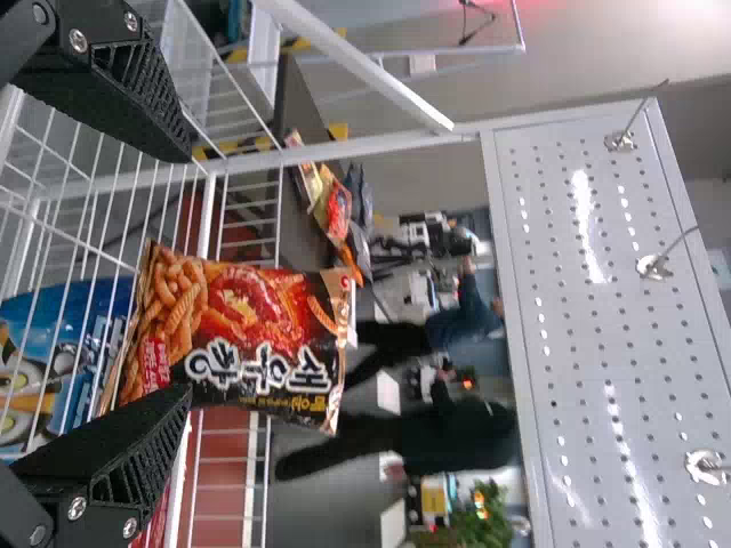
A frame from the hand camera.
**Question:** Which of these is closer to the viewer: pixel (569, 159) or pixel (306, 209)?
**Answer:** pixel (569, 159)

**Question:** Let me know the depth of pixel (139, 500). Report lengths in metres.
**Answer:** 0.11 meters

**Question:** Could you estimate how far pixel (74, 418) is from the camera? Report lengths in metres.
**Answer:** 0.43 meters

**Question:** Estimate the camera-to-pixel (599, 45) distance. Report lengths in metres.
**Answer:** 1.94 meters

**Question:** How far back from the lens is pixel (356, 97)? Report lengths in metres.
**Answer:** 2.00 meters

